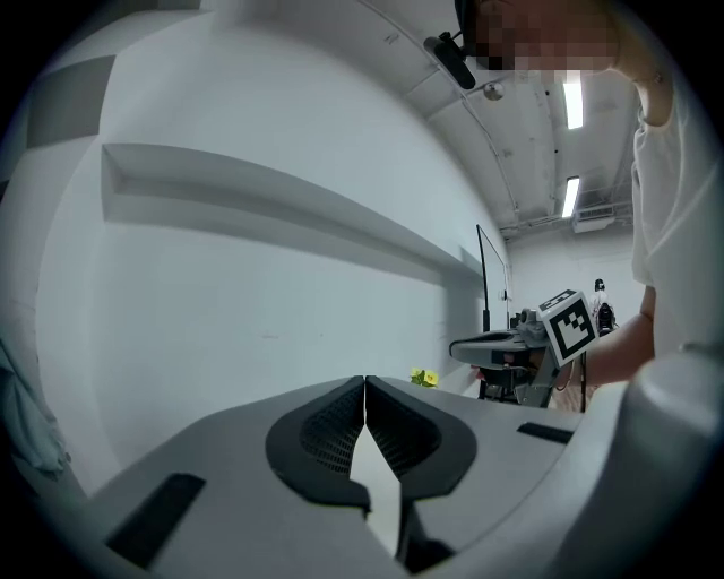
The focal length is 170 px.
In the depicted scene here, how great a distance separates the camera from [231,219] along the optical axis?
0.416m

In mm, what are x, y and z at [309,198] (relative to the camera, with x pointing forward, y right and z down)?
(491, -169, -289)

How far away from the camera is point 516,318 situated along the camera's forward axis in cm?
318.4

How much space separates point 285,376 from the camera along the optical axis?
48.1cm

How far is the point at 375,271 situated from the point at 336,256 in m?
0.202

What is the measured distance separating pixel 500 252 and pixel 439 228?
9.626 feet

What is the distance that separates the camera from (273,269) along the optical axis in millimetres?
493

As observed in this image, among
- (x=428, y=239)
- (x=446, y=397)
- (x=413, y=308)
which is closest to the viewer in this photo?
(x=446, y=397)

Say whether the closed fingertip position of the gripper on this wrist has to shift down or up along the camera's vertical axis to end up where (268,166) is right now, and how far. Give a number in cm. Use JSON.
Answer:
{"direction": "up", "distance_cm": 36.6}

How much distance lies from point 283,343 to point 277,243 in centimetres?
31.8

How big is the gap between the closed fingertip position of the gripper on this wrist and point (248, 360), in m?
0.484

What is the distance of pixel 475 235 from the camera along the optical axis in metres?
1.481

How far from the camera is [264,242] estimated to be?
1.571ft

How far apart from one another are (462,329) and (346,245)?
128.3cm

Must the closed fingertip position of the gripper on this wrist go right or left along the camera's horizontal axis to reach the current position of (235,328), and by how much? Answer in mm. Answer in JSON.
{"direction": "left", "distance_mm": 365}

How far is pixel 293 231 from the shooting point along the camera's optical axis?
0.541 meters

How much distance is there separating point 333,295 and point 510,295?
4462 millimetres

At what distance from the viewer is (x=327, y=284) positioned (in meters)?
0.608

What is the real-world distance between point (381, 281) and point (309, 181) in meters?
0.508

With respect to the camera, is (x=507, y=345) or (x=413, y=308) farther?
(x=413, y=308)

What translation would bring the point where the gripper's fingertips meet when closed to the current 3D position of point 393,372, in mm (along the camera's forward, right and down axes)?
(665, 140, 354)

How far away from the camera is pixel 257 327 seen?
449 mm

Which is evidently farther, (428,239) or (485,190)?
(485,190)

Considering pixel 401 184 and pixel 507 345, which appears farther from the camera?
pixel 401 184

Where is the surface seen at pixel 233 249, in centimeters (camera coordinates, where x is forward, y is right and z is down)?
(42.1, -37.5, -11.6)

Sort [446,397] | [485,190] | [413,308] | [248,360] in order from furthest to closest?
[485,190], [413,308], [248,360], [446,397]

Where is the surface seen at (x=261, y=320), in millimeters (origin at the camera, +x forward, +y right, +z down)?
(460, -299, 94)
